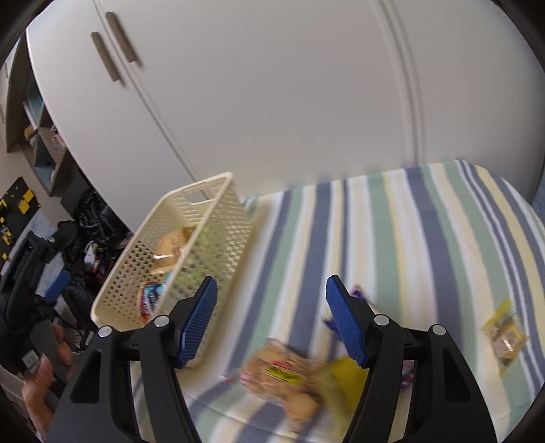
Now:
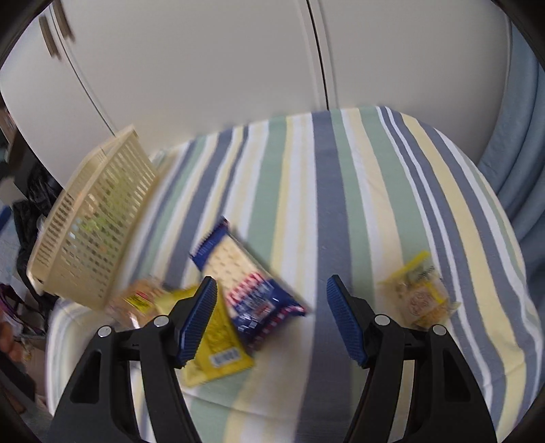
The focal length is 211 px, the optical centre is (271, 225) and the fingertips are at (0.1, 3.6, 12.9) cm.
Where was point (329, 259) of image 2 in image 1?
[446, 315]
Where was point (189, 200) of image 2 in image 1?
[302, 259]
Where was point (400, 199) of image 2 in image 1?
[488, 255]
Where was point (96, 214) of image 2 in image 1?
[192, 266]
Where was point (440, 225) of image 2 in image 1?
[515, 275]
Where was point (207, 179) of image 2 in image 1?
[318, 238]
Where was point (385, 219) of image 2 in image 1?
[481, 276]
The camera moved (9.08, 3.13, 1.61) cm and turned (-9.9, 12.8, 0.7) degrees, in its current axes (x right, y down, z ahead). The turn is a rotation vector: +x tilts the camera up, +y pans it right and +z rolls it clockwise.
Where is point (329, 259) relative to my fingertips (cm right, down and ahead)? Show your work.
Same point in image 1: (446, 315)
Lens distortion: too large to triangulate
Estimated depth: about 17.6 cm
Right of the camera: about 5.0 cm
Down from the camera: about 3.0 cm
Offset = (right, down, depth) - fingertips = (5.0, 3.0, 17.6) - (0.1, 3.6, 12.9) = (4.9, -0.6, 4.7) cm
Between the fingers? no
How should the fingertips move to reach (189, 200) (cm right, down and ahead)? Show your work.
Same point in image 1: (302, 259)
Lens distortion: too large to triangulate
Estimated depth: about 27.1 cm
Right of the camera: about -11.3 cm
Down from the camera: about -3.4 cm
Offset = (right, down, depth) - fingertips = (-11.3, -3.4, 27.1) - (0.1, 3.6, 12.9) = (-11.4, -7.0, 14.2) cm
Between the fingers? no
